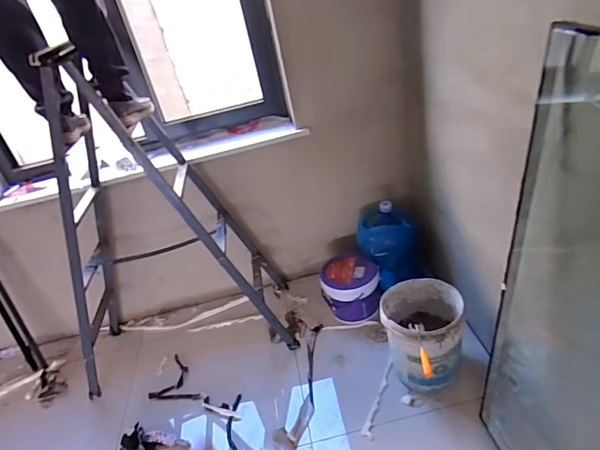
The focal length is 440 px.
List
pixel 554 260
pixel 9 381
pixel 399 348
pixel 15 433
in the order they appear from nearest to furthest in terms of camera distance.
pixel 554 260 → pixel 399 348 → pixel 15 433 → pixel 9 381

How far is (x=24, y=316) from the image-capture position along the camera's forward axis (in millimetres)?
2132

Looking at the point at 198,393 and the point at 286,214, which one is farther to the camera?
the point at 286,214

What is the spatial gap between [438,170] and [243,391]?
1244 mm

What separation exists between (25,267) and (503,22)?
2.20 m

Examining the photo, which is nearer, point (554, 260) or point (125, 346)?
point (554, 260)

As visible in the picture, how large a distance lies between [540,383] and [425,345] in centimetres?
40.0

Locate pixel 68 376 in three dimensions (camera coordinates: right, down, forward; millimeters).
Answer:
(-1096, 715, 2074)

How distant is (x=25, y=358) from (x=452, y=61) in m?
2.37

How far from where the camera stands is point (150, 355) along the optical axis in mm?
2089

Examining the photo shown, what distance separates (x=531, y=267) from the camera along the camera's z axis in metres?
1.41

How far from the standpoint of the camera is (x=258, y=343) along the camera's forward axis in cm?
205.4

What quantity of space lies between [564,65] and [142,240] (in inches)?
70.05

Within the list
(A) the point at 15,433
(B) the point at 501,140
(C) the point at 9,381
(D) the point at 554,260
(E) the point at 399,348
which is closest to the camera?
(B) the point at 501,140

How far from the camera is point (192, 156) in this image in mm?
1990

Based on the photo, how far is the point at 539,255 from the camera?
1.37m

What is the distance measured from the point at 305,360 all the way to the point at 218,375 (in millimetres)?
391

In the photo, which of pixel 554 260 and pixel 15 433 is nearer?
pixel 554 260

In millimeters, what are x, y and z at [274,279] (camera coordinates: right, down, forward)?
(-131, 281, 2280)

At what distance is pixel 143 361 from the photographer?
206.1cm

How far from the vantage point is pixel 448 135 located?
5.341ft

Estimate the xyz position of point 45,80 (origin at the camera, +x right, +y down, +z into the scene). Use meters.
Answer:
(-0.792, -0.448, 1.363)

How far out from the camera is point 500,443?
145.1 cm
